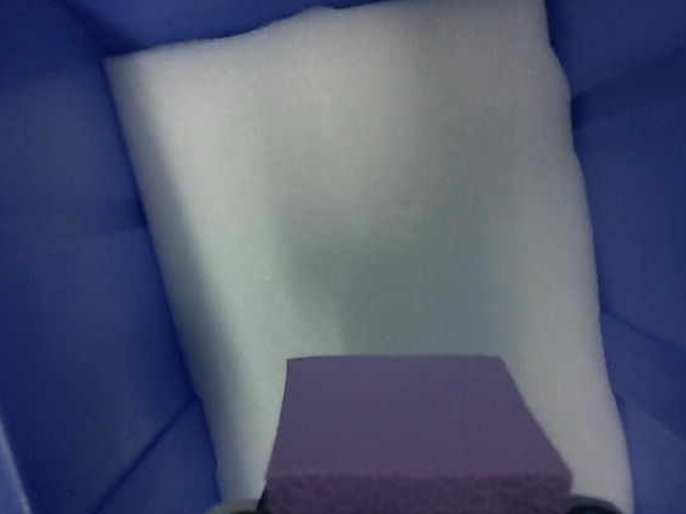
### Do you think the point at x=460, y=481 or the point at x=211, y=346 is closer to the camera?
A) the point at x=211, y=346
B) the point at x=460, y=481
B

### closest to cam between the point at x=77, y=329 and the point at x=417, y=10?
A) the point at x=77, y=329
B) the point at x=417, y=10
A

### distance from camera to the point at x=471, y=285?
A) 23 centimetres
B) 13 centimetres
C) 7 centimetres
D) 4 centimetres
A

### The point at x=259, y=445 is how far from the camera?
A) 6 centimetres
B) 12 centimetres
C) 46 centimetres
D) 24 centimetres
D

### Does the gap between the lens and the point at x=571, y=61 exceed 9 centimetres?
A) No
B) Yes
B

